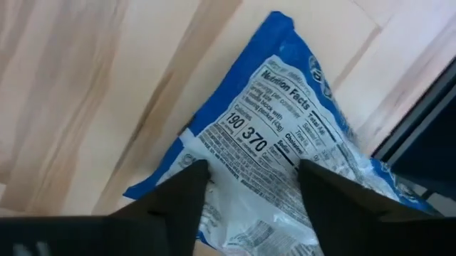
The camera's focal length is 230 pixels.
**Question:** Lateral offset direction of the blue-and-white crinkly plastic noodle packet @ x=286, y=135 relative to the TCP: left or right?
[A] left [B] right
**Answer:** B

